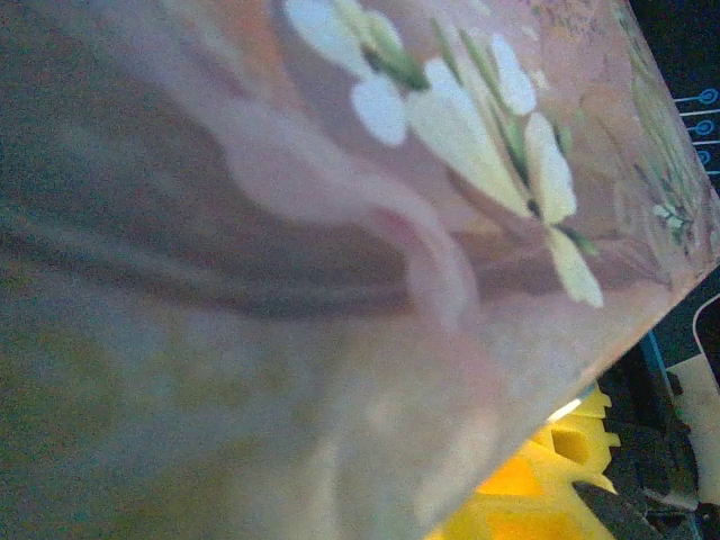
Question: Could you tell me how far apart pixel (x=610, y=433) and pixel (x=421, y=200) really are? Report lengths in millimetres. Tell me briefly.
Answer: The distance of pixel (x=610, y=433) from pixel (x=421, y=200) is about 99 mm.

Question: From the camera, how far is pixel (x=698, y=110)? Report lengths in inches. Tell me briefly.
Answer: In camera coordinates, pixel (x=698, y=110) has a depth of 21.2 in.

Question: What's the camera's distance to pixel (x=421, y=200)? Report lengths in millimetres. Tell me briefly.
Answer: Pixel (x=421, y=200) lies at roughly 63 mm from the camera.

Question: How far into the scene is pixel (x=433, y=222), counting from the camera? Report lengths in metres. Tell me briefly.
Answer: From the lens, pixel (x=433, y=222) is about 0.063 m away.

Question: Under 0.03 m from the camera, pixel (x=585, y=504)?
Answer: nope

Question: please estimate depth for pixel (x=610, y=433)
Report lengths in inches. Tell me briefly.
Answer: Pixel (x=610, y=433) has a depth from the camera of 4.7 in.

